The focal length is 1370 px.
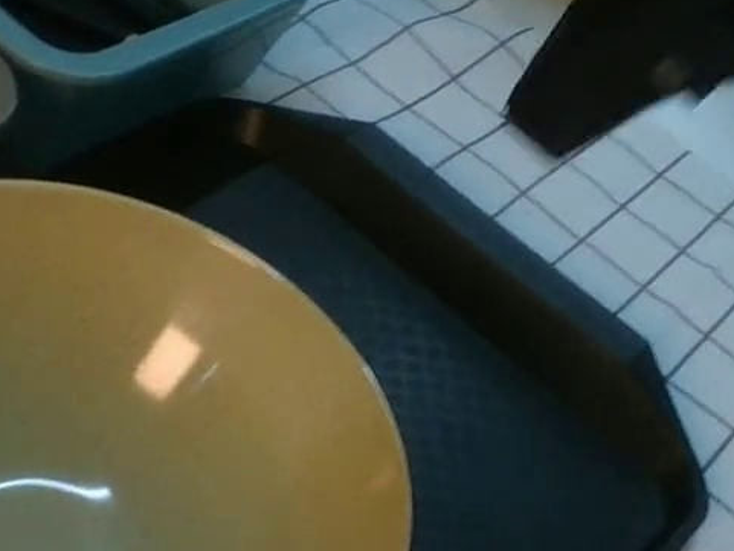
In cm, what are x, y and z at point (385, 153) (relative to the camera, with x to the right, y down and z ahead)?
(0.8, -5.7, 66.1)

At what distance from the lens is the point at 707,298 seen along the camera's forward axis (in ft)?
2.375

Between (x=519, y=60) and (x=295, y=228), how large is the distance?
0.237m

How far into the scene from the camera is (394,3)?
81.9 centimetres

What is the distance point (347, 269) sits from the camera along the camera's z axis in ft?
2.092

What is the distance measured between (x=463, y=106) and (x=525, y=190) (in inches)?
2.62

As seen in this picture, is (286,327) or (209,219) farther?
(209,219)

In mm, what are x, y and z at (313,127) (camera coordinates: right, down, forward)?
(-26, -70, 664)

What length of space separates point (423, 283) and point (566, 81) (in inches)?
10.46

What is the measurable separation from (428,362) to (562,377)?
6.2 centimetres

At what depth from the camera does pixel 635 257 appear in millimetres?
725

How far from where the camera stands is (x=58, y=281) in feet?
1.612

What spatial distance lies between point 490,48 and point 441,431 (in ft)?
1.015

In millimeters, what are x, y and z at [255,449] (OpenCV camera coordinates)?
(-39, 61, 480)

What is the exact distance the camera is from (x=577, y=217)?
0.732 m

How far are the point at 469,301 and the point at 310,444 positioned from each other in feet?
0.617

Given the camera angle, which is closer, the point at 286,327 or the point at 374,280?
the point at 286,327

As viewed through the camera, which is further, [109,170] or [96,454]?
[109,170]

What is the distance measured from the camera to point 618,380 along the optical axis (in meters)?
0.609

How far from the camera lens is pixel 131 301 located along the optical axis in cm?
49.9

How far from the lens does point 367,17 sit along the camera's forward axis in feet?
2.618

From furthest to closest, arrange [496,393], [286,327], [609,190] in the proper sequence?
[609,190], [496,393], [286,327]

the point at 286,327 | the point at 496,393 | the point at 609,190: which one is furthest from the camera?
the point at 609,190
